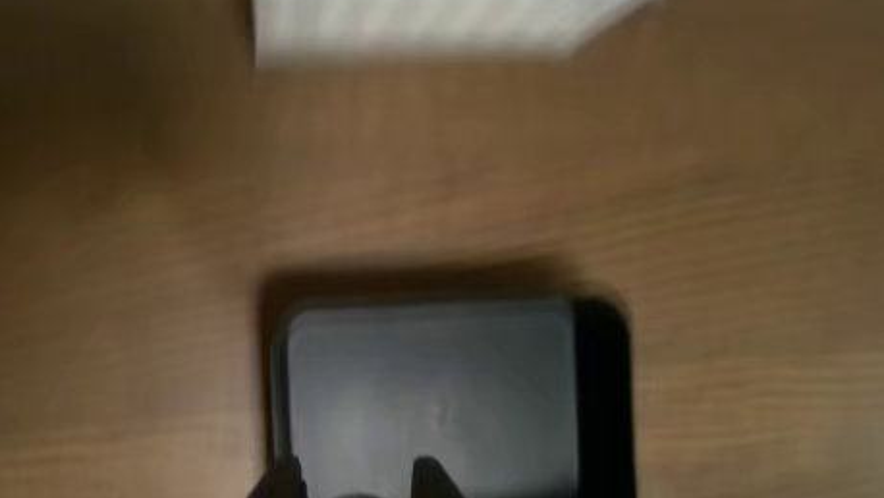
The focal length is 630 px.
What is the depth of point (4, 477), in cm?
30.9
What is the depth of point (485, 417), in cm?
34.8
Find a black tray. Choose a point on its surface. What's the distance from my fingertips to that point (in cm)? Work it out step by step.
Where the fingertips would meet: at (356, 493), depth ≈ 9.6 cm
Black tray: at (477, 383), depth ≈ 34.8 cm
Ahead = object depth − fingertip depth = 34.8 − 9.6 = 25.2 cm
Right of the fingertips ≈ 6.8 cm
Down from the fingertips ≈ 3.2 cm
Distance = √(ahead² + right² + down²) = √(25.2² + 6.8² + 3.2²) = 26.3 cm
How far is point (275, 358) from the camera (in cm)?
32.7
